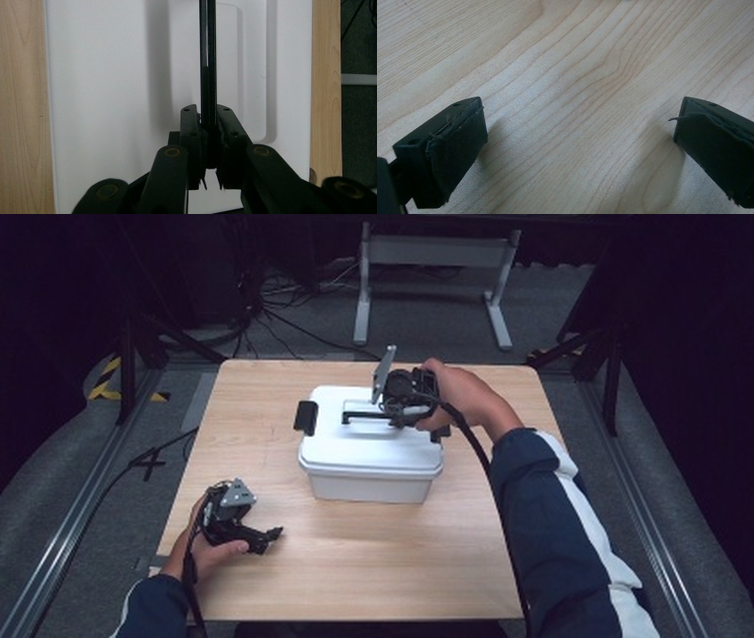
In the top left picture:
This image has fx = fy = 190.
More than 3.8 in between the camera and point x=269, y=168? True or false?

False

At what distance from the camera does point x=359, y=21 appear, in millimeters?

Approximately 1182 mm

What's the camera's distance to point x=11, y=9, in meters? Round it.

Approximately 0.21 m

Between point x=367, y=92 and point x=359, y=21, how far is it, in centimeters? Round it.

Approximately 44 cm

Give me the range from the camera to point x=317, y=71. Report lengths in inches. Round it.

Approximately 13 in

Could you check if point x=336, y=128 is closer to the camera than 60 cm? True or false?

True

